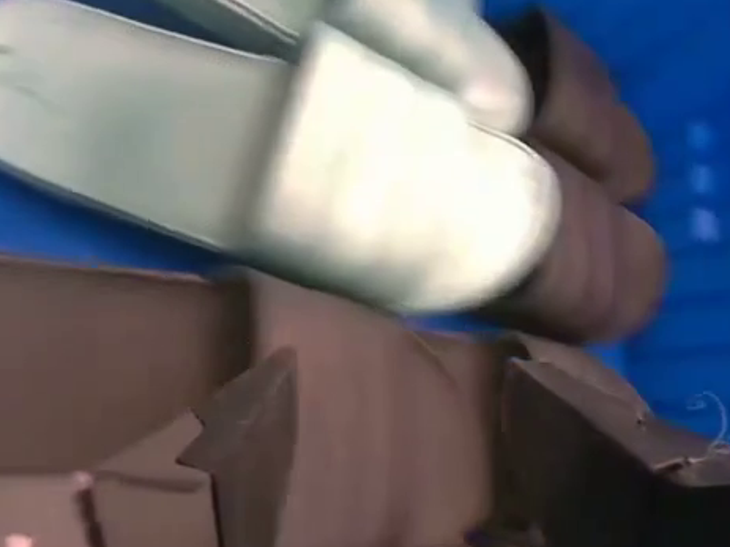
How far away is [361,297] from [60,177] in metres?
0.13

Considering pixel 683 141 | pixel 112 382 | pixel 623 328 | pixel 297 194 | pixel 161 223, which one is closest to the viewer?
pixel 112 382

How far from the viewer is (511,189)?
235 millimetres

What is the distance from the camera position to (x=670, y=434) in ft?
0.22

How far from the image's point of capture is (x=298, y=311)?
16.8 centimetres

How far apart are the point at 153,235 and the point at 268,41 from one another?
0.10 m

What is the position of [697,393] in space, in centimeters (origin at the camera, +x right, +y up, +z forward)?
(18.9, -6.8, 29.2)

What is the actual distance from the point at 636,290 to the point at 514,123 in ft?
0.40

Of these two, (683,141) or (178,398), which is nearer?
(178,398)

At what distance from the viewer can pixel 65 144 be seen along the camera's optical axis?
203 mm

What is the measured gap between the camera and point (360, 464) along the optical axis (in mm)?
167

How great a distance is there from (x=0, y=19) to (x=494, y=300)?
0.24 m

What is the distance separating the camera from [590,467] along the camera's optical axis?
72mm

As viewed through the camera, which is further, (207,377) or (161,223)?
(161,223)

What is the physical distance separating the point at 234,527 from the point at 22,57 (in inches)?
8.58

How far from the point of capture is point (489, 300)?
0.25m

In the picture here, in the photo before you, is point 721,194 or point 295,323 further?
point 721,194

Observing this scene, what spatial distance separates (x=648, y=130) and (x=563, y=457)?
0.35 meters

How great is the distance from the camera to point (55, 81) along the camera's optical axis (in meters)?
0.20

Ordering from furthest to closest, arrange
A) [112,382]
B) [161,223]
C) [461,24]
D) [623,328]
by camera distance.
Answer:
1. [623,328]
2. [461,24]
3. [161,223]
4. [112,382]

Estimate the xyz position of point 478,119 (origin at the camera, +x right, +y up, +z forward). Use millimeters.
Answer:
(55, 75, 251)

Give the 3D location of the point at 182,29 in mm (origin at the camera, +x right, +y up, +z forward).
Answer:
(-83, 111, 230)

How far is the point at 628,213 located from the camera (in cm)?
31.5
